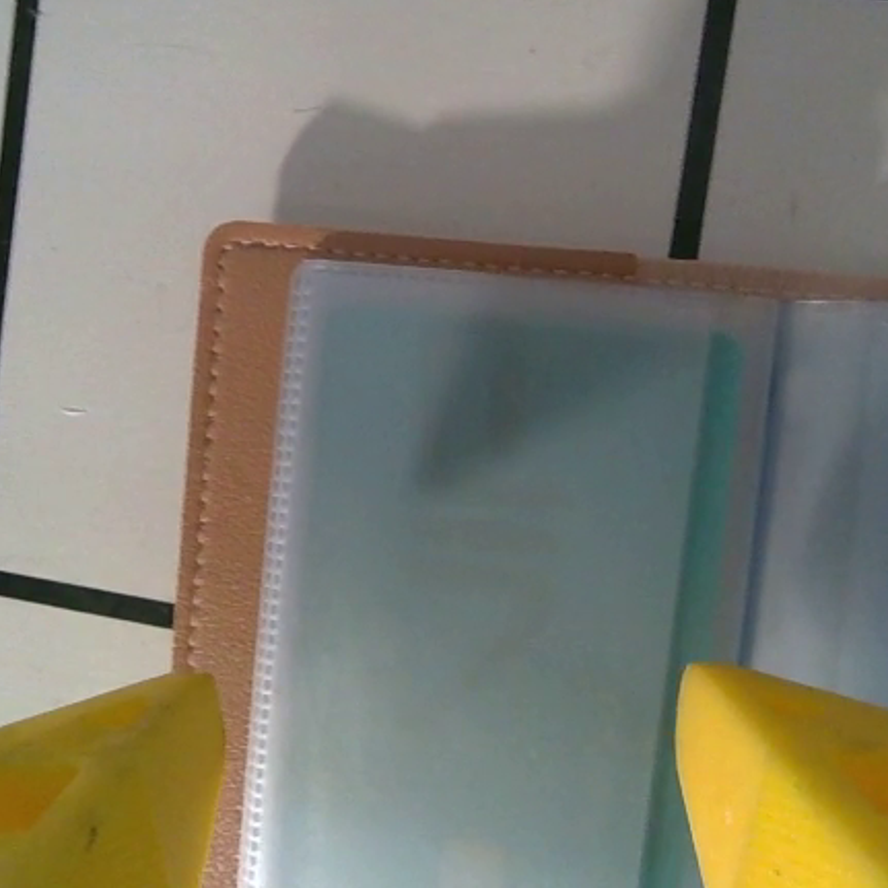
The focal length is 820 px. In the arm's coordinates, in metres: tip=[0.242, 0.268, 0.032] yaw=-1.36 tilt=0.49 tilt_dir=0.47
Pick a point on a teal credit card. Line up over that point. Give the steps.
Teal credit card: pixel (485, 503)
Going straight down, the gripper lands at: (459, 675)
Gap right in the image ≈ 0.004 m
Gap up in the image ≈ 0.023 m
Image right, in the arm's axes = (cos(yaw), sin(yaw)) = (cos(-1.36), sin(-1.36)) = (0.209, -0.978)
Image up, in the arm's axes = (-sin(yaw), cos(yaw)) = (0.978, 0.209)
Move = gap right × image right + gap up × image up = 0.004 × (0.209, -0.978) + 0.023 × (0.978, 0.209) = (0.023, 0.001) m
New position = tip + move = (0.242, 0.268) + (0.023, 0.001) = (0.265, 0.269) m
Length of the move = √(0.023² + 0.001²) = 0.023 m
Lined up already (within 0.02 m)? 0.023 ≥ 0.02, so no
